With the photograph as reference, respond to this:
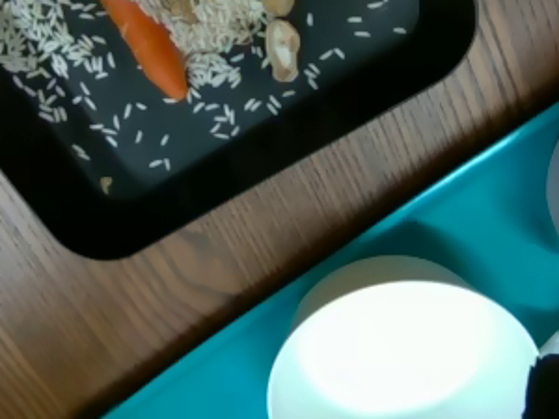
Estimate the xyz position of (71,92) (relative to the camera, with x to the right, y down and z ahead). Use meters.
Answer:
(-0.091, -0.052, 0.258)

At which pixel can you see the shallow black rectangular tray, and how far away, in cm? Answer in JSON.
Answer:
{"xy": [390, 49], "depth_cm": 25.6}

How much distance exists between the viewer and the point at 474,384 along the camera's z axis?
31.0 centimetres

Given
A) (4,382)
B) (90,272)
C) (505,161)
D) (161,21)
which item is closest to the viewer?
(161,21)

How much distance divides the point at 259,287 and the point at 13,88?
5.87 inches

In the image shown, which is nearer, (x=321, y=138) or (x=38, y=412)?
(x=321, y=138)

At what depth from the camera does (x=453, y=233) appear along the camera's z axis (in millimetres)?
293

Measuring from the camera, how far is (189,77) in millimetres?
256

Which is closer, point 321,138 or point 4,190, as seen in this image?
point 321,138

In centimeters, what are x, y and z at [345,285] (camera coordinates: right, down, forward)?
(2.8, 3.3, 27.0)

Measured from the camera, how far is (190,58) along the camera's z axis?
9.85 inches

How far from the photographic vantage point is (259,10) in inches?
9.49

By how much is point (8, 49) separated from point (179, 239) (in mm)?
116

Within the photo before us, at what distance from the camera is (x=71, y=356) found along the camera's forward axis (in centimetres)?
32.0

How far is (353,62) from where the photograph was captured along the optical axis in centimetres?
25.8

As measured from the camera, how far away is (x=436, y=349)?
31.3 centimetres

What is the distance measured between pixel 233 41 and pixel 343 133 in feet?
0.195

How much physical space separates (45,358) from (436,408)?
20.4 cm
